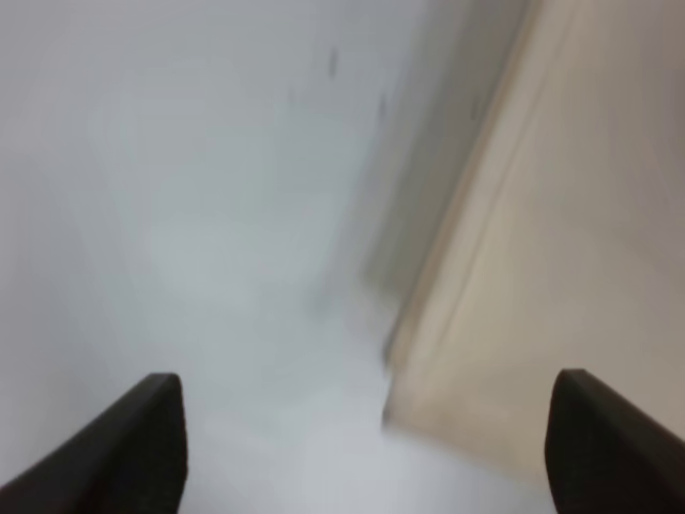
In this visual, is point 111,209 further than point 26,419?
No

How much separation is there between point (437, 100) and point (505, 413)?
143 mm

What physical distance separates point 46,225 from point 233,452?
0.14 meters

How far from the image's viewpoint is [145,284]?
280mm

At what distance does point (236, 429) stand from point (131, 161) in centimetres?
13.5

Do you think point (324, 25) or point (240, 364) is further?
point (240, 364)

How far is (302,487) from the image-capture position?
32.4cm

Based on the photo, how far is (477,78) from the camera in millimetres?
244

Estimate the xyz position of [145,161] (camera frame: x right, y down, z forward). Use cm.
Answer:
(-7.8, -3.7, 25.9)

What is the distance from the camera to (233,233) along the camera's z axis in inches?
10.66

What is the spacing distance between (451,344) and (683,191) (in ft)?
0.35

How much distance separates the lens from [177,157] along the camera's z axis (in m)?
0.26

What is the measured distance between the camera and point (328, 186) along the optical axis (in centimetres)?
26.3

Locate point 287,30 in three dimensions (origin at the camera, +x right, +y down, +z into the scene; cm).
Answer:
(-2.0, -8.2, 24.0)

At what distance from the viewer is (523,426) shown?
0.995 feet

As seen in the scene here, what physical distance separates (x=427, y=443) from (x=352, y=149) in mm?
149

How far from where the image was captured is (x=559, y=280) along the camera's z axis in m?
0.27

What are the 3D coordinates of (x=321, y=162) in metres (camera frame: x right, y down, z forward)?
(-0.008, -0.036, 0.259)

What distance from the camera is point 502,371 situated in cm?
27.9

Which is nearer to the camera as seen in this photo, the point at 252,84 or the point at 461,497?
the point at 252,84

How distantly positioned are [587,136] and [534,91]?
2.7 centimetres
